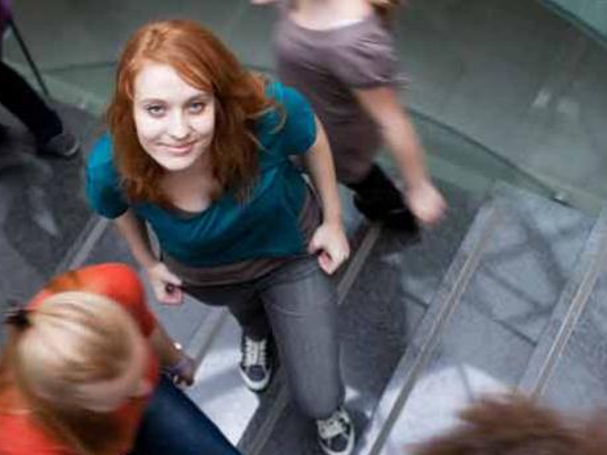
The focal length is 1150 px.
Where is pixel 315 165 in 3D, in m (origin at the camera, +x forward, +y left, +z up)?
(2.69, -0.03, 0.15)

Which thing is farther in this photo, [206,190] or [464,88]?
[464,88]

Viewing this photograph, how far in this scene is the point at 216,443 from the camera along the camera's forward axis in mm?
2766

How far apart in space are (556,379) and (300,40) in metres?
1.23

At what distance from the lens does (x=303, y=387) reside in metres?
2.98

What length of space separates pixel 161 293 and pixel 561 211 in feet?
4.44

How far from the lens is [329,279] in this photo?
2.94 meters

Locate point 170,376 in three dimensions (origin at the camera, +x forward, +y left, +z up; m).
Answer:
(2.97, 0.34, -0.38)

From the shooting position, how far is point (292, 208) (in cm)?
277

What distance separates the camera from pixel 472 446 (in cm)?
163

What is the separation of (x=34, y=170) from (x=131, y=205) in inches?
64.4

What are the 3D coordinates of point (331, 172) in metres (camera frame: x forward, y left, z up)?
(2.74, -0.07, 0.13)

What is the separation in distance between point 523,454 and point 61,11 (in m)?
4.17

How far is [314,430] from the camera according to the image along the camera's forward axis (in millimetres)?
3272

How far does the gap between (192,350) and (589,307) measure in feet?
3.92

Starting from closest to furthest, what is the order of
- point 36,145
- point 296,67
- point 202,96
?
point 202,96 < point 296,67 < point 36,145

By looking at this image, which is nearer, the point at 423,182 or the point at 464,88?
the point at 423,182

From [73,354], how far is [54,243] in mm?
2008

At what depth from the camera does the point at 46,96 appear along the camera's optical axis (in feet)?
14.5

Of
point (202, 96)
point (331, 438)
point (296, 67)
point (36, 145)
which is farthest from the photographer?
point (36, 145)

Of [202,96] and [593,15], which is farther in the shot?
[593,15]

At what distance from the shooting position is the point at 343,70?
252 centimetres

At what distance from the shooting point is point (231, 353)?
3464mm
